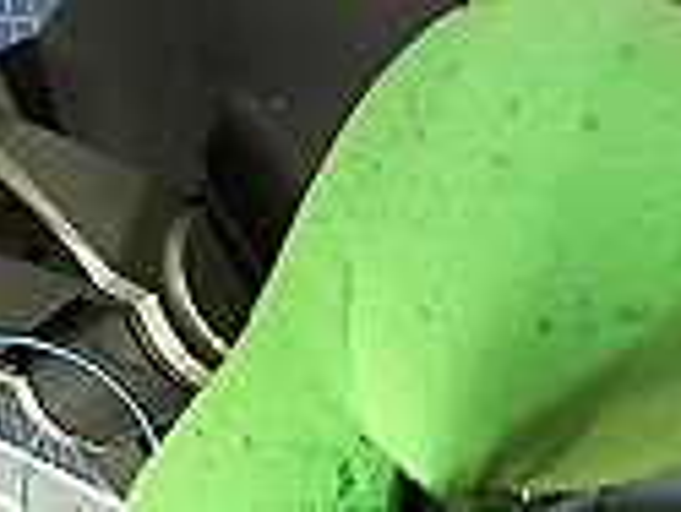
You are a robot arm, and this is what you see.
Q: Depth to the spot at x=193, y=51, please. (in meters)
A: It's roughly 0.321 meters from the lens.
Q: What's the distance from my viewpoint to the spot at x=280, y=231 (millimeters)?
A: Approximately 288 millimeters.
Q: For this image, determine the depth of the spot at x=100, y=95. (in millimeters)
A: 392 millimeters or so.
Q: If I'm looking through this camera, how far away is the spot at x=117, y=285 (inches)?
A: I'd estimate 9.3 inches.
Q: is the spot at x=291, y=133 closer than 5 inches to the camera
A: no
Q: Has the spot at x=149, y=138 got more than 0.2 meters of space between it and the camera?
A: yes
